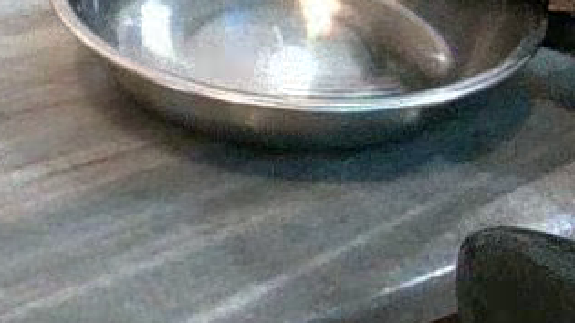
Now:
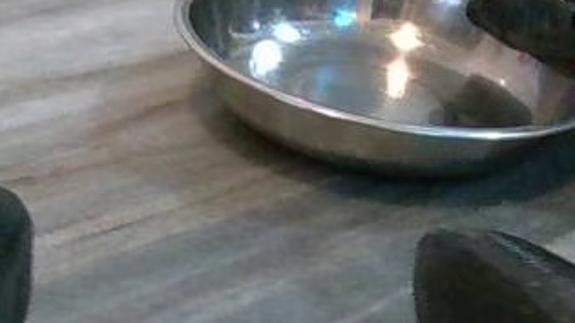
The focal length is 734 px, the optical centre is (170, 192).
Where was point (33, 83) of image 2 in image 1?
[11, 18]
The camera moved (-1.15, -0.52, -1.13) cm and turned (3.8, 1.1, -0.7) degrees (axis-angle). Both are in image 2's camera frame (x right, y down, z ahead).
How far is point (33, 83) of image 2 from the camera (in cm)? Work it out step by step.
Same point in image 1: (11, 18)
Lens distortion: small
Corrected for the turn = (11, 18) rotated by (-3.8, -1.1, 0.7) degrees = (0, 66)
Disparity in x = 0 − 33 = -33 px
Pixels from centre = 0 − 170 = -170 px
Depth = (focal length × move right − pixels from centre × move ahead) / disparity = (734 × (-1.15) − (-170) × (-1.13)) / (-33) = (-844.1 − 192.1) / (-33) = -1036.2 / (-33) = 31.4 cm
